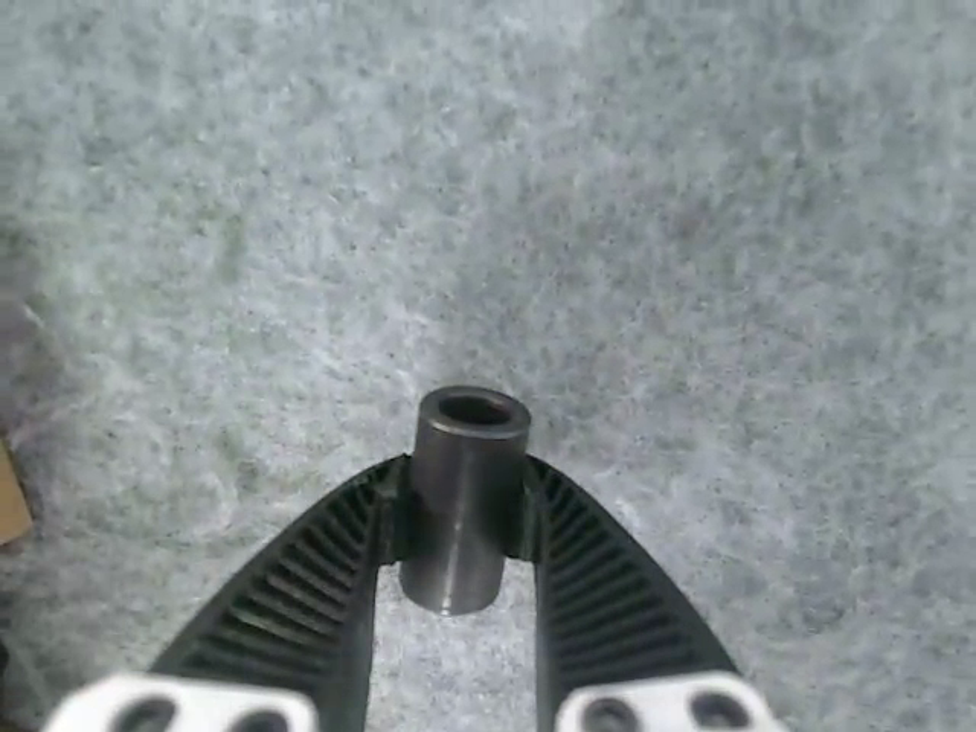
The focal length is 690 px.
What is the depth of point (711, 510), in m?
0.14
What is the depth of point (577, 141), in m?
0.14
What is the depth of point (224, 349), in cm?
14.6
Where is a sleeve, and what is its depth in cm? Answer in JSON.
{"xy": [462, 528], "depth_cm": 11.5}
